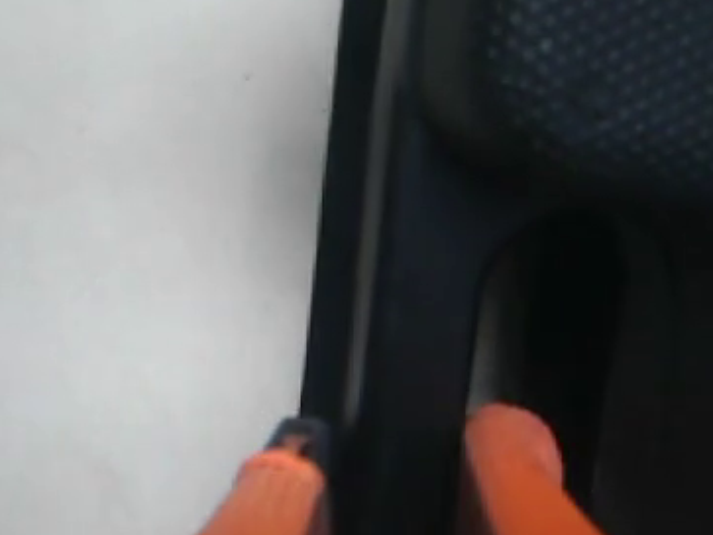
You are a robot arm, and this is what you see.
Input: Less than 13 centimetres from the camera: is that where pixel x=600, y=154 is? (Y/N)
Output: Y
Input: Is the distance from the camera to pixel x=272, y=455 greater than the distance to pixel x=187, y=172? (Y/N)
Output: N
Input: What's the range from the camera to pixel x=14, y=451 (cm)? Round it. Number only.
Output: 19
Input: i need the depth for pixel x=427, y=463
Measure in cm. Round it. Number only.
Output: 11
Input: how far away is pixel x=342, y=471 from the camera in this shot
Measure in cm. Round it. Number only.
Output: 11
Input: Depth to pixel x=499, y=240, please. Measure in cm. Round it. Number only.
Output: 10
